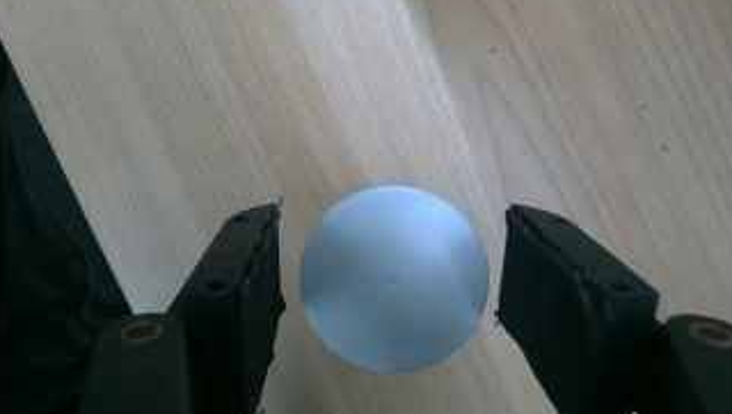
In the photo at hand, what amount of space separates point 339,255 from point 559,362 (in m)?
0.048

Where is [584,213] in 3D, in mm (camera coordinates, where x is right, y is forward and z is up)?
(68, 158, -2)

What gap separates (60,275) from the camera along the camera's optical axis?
24.6 cm

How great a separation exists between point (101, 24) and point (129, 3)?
11 millimetres

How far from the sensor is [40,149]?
219 mm

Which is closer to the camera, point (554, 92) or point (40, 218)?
point (554, 92)

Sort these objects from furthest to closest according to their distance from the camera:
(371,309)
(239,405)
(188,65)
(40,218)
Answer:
(40,218), (188,65), (371,309), (239,405)

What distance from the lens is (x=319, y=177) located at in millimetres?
156

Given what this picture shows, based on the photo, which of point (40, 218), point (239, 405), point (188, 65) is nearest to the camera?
point (239, 405)

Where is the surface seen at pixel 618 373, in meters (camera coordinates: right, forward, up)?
(0.036, 0.071, -0.024)

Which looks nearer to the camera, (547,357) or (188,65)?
(547,357)

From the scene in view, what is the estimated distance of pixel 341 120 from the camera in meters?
0.155

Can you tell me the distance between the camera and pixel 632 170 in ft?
0.516

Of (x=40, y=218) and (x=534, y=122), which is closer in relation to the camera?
(x=534, y=122)

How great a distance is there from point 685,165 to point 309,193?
4.62 inches

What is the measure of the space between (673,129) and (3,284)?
0.965 feet

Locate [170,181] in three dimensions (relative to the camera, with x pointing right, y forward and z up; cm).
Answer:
(-6.2, 15.6, 0.8)

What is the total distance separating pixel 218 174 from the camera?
156 mm

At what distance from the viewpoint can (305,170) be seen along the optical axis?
15.6 cm

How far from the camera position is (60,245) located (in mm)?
235

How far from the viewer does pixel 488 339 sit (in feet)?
0.522

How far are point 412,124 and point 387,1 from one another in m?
0.039

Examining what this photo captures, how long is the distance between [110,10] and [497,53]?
122mm
